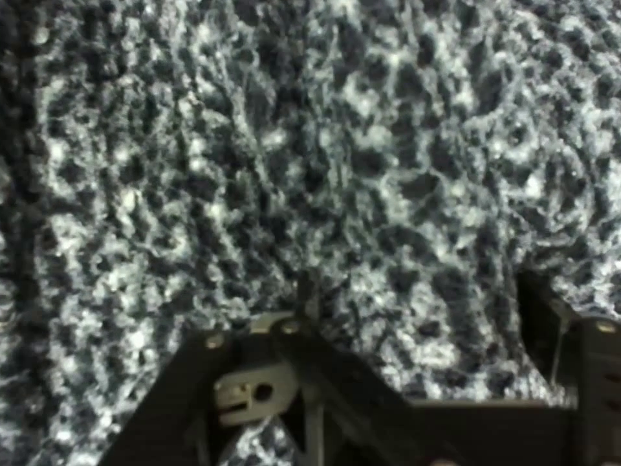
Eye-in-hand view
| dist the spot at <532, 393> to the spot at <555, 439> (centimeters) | 7 |
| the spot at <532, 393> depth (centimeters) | 15 |
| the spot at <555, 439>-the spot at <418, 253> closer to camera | spot at <555, 439> |
